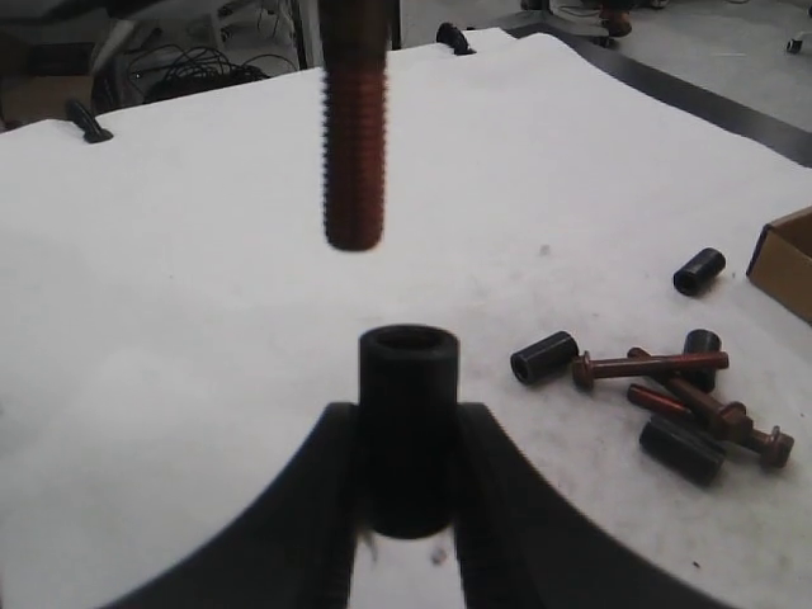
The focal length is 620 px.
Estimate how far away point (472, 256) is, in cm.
42.0
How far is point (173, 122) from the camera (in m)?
0.585
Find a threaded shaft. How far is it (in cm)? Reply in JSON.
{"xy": [353, 141], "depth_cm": 9.0}
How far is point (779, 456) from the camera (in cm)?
28.3
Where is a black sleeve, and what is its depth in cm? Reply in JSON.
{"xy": [406, 420], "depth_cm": 10.4}
